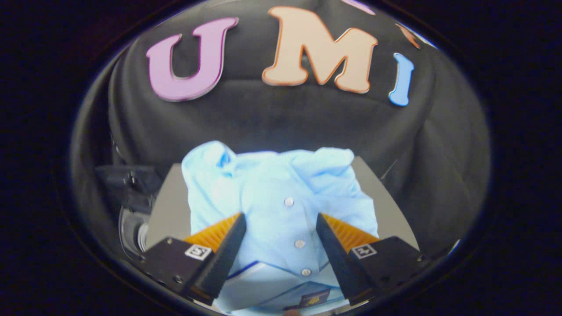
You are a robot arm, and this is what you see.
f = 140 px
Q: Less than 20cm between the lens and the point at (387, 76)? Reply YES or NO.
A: NO
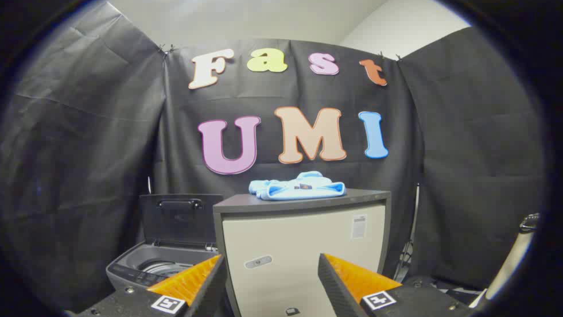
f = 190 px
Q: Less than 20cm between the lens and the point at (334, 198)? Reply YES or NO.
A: NO
